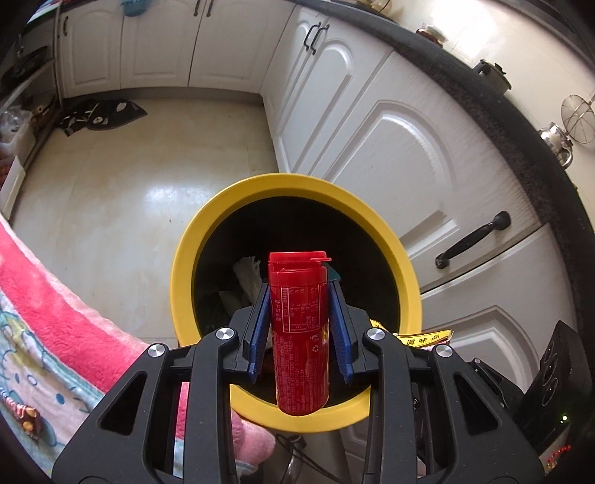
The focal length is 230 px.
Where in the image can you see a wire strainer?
(578,119)

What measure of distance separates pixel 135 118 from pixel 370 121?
1139 mm

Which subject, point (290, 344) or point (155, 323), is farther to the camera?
point (155, 323)

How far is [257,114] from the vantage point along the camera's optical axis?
1159 mm

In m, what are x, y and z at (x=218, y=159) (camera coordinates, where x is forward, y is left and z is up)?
(0.916, 0.340, 0.337)

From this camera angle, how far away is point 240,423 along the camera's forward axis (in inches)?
4.34

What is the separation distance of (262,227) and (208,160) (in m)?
0.760

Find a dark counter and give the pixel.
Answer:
[495,112]

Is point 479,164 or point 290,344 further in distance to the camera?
point 479,164

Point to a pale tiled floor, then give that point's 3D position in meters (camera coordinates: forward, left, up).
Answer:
[149,168], at (0.765, 0.604, 0.282)

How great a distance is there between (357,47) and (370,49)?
0.059 meters

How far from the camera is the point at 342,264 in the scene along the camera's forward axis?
0.342 meters

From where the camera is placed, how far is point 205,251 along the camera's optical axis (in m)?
0.202

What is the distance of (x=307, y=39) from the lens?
1.936 ft

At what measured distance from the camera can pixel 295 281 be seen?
0.098 m

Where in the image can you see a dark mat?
(100,115)

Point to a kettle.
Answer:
(558, 143)

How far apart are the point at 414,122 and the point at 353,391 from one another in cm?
37.9

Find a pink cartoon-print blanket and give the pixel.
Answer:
(48, 335)

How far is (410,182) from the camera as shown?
12.61 inches

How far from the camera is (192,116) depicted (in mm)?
984

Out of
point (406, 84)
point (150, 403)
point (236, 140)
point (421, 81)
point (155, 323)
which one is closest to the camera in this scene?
point (150, 403)

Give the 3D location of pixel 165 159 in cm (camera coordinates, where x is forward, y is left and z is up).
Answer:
(81.4, 55.7, 32.8)
